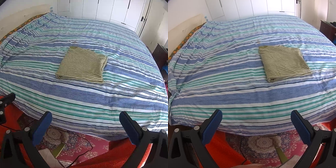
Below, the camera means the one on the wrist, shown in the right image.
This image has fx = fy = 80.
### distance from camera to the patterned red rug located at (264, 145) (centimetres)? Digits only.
56.2

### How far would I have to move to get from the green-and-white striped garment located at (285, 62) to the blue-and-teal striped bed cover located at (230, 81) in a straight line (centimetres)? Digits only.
29.2

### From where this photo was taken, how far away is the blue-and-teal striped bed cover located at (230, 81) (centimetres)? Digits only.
40.4

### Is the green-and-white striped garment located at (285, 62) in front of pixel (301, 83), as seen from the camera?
No

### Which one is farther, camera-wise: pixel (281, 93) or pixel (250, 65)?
pixel (250, 65)

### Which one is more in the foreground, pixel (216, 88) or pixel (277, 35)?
pixel (216, 88)

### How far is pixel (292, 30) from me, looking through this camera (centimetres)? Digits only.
63.0

